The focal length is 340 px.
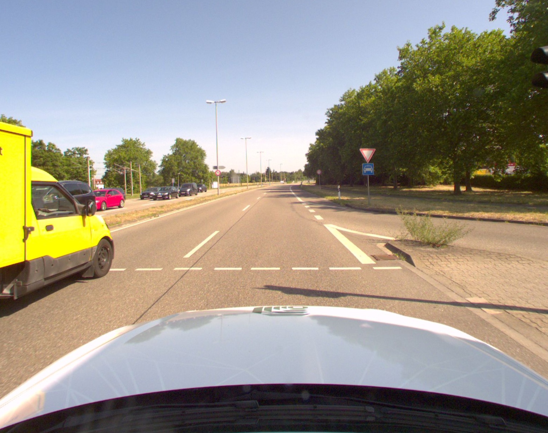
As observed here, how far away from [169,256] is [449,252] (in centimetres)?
561

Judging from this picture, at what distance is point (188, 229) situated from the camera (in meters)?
11.4

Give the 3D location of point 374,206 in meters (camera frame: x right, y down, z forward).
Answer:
(4.95, -0.52, 16.67)

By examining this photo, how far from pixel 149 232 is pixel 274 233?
13.1 feet

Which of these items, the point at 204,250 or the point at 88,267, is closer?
the point at 88,267

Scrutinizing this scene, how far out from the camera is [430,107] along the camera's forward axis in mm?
28184

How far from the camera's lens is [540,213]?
12.4 m

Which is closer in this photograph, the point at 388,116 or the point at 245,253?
the point at 245,253

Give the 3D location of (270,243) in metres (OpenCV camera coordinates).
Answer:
(-0.09, 0.62, 8.46)

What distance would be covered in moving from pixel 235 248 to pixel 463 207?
39.6 ft

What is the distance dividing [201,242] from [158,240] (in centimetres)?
134

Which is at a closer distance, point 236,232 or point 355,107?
point 236,232

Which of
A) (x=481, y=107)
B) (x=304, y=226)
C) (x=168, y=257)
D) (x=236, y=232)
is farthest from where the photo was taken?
(x=481, y=107)

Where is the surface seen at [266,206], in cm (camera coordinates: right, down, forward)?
(-42, -63, 2067)

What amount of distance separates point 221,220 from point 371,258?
8357mm

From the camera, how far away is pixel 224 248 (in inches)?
315

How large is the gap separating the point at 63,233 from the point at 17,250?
853 mm

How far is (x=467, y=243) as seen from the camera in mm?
7797

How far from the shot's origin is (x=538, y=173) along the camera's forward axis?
3401 centimetres

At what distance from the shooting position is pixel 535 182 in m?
34.8

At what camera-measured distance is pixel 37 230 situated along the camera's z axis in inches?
166

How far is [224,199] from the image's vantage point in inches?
1204

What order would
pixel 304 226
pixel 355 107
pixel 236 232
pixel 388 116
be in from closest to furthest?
pixel 236 232, pixel 304 226, pixel 388 116, pixel 355 107
